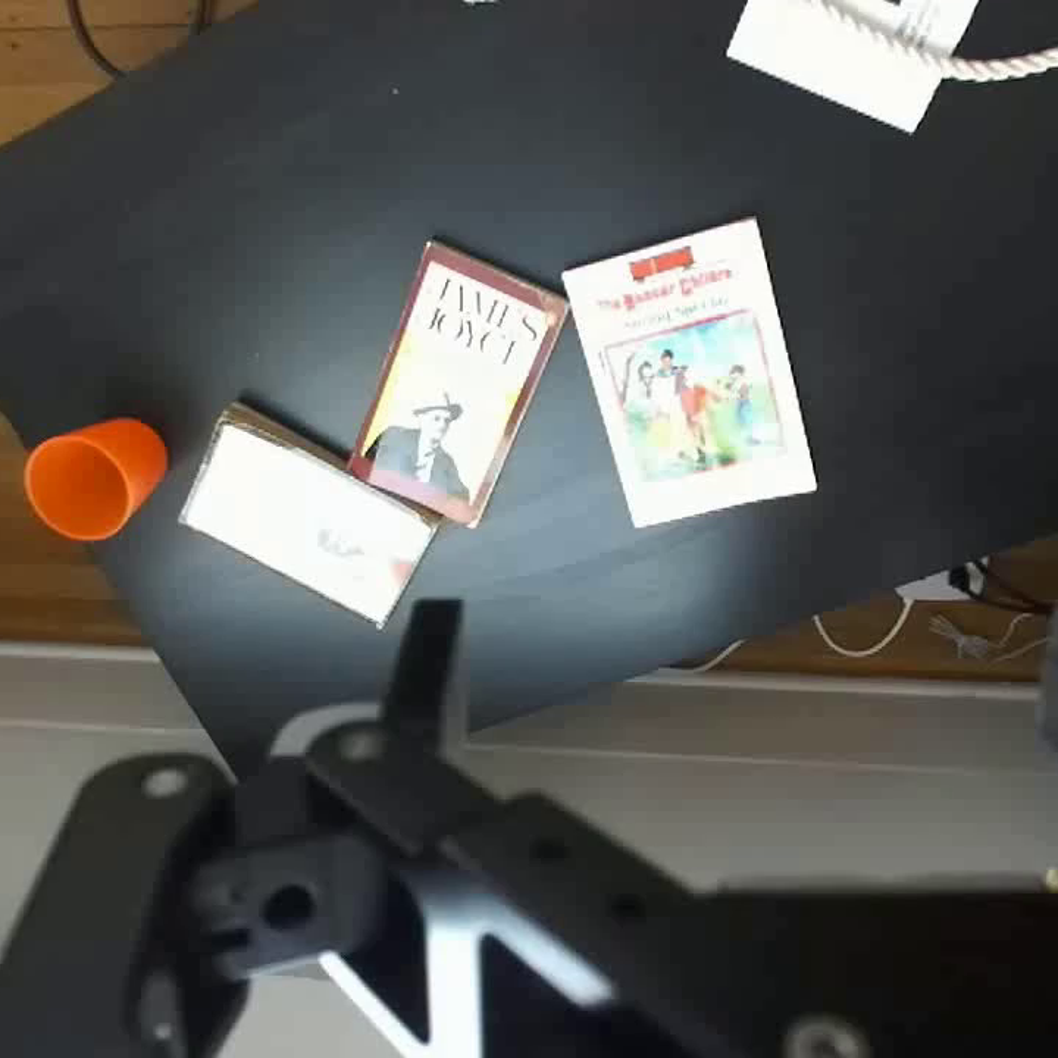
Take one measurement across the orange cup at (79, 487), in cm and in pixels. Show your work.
True size ~ 9.7 cm
Endpoints: (31, 503), (166, 460)
Size in the image = sqrt((166 - 31)**2 + (503 - 460)**2) = 142 px
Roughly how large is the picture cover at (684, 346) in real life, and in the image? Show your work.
True size ~ 19.0 cm
Endpoints: (659, 246), (724, 506)
Size in the image = sqrt((724 - 659)**2 + (506 - 246)**2) = 268 px
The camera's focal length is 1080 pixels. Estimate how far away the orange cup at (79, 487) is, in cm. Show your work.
Depth = focal length * true size / size in the image = 1080 * 9.7 / 142 = 73.8 cm
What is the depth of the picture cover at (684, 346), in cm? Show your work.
Depth = focal length * true size / size in the image = 1080 * 19.0 / 268 = 76.6 cm
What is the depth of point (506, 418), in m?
0.784
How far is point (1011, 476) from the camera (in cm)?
76.1
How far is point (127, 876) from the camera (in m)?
0.094
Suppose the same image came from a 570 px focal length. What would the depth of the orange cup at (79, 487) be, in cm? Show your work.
Depth = focal length * true size / size in the image = 570 * 9.7 / 142 = 38.9 cm
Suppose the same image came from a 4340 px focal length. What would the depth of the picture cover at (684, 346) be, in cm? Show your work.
Depth = focal length * true size / size in the image = 4340 * 19.0 / 268 = 307.7 cm
